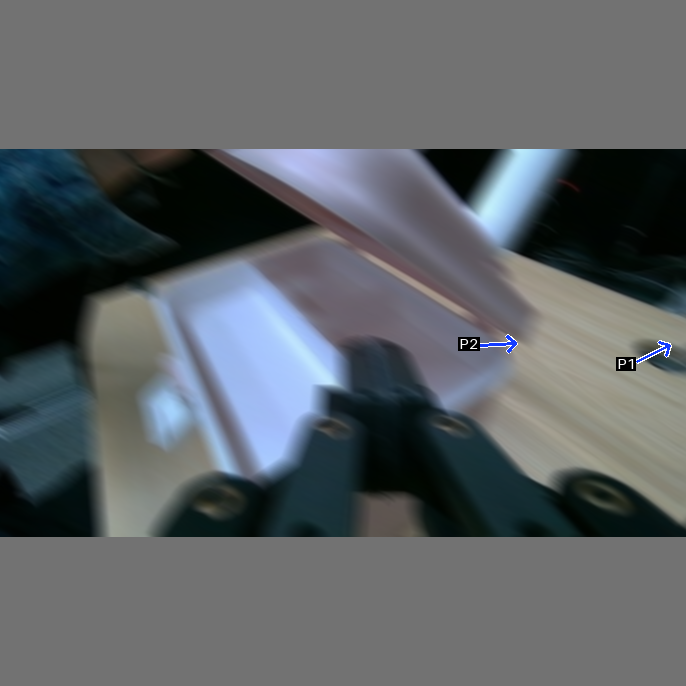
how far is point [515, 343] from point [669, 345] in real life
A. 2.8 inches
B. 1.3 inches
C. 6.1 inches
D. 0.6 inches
C

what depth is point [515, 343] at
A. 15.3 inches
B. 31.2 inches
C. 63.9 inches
A

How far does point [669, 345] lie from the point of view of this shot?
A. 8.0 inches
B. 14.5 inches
B

